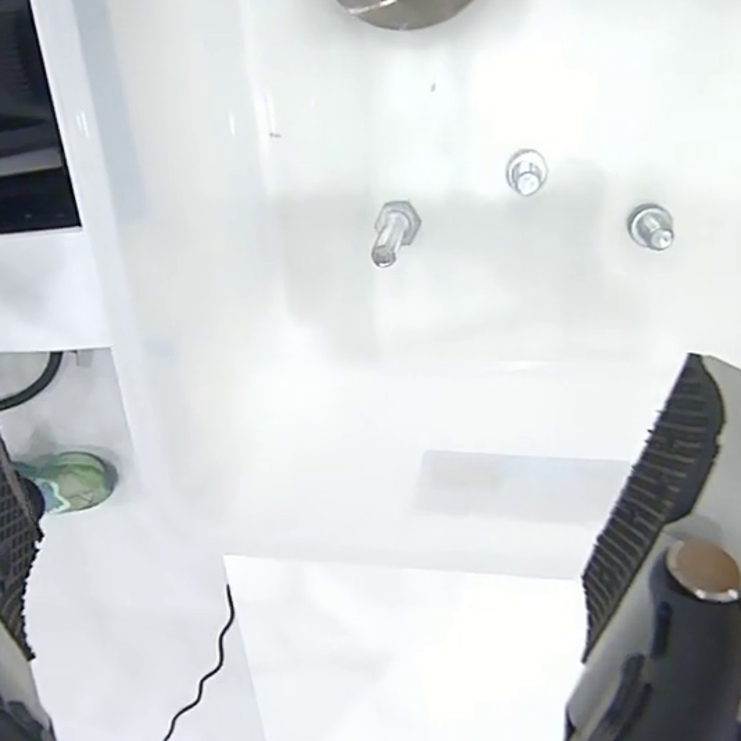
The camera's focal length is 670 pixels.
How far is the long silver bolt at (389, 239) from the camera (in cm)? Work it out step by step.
Physical span: about 2.4 cm
Endpoints: (377, 266), (408, 202)
Span in the image = sqrt((408 - 377)^2 + (266 - 202)^2) = 71 px
Depth = focal length * physical span / span in the image = 670 * 2.4 / 71 = 22.6 cm
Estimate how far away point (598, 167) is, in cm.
20.5
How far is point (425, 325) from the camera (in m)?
0.24
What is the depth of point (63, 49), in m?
0.13
